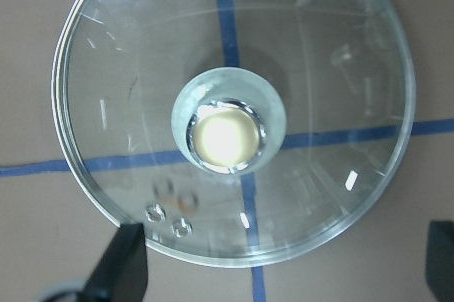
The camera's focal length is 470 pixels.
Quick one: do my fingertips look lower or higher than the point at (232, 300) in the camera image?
Higher

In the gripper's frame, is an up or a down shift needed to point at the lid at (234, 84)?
up

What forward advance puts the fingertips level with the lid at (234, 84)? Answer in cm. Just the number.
11.7

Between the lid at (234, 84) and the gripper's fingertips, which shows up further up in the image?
The lid at (234, 84)

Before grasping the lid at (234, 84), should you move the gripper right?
No

